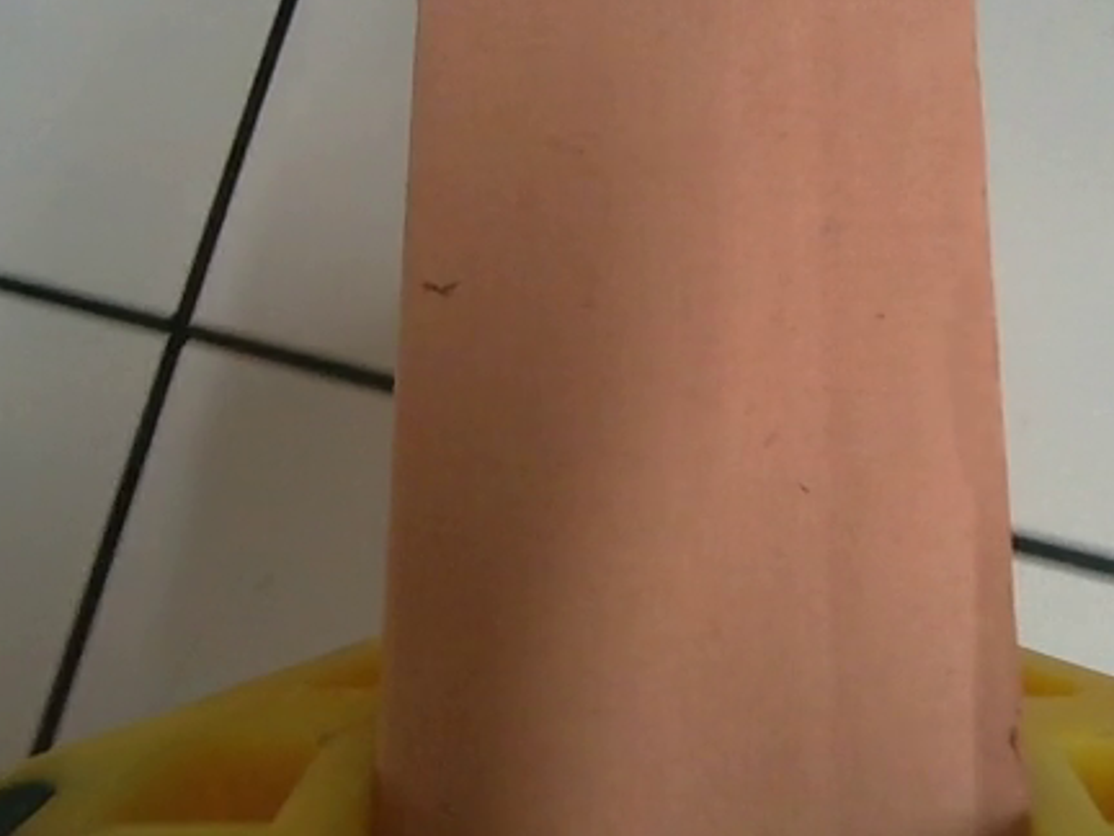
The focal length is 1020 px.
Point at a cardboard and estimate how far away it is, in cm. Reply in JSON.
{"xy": [700, 659], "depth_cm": 6.5}
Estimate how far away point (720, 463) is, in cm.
6.8
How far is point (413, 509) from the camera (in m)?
0.07
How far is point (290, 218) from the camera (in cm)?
19.3
